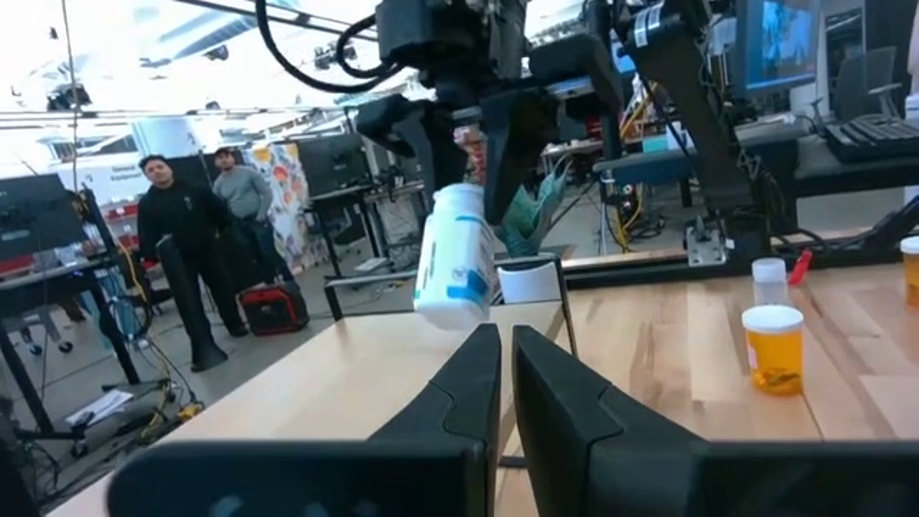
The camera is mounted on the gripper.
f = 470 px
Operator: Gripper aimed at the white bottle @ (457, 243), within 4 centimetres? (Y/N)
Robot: Y
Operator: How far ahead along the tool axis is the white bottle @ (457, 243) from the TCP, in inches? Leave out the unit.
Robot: 6
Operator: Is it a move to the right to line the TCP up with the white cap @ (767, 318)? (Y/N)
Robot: Y
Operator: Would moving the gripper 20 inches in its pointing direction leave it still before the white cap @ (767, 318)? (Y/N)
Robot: N
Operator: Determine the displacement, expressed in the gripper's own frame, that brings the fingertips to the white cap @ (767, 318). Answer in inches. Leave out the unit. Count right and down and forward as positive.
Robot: 9, 4, 9
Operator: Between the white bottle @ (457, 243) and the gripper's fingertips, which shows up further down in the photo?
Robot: the gripper's fingertips
